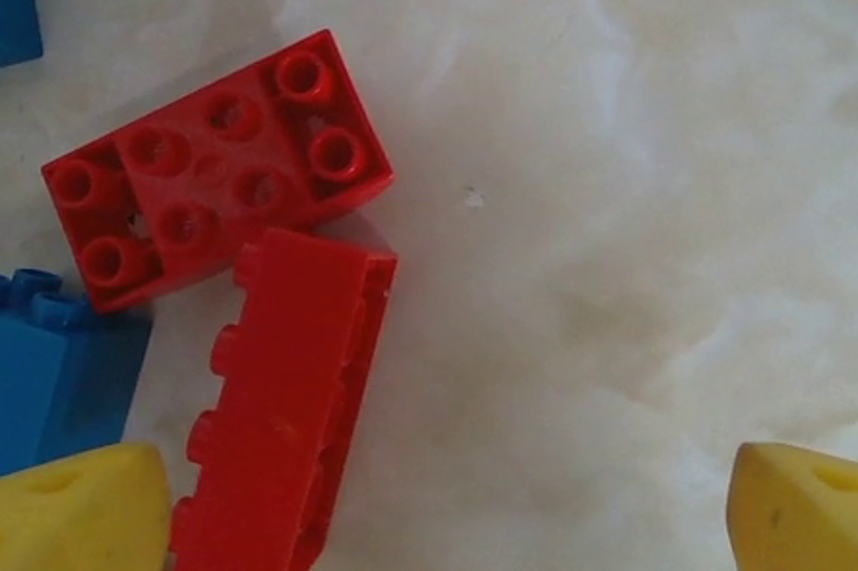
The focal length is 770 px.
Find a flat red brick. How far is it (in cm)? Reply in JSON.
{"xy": [221, 171], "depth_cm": 14.2}
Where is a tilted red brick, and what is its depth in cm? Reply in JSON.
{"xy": [289, 417], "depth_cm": 12.6}
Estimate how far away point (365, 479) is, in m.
0.156
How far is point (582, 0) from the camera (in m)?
0.159
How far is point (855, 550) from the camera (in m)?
0.067
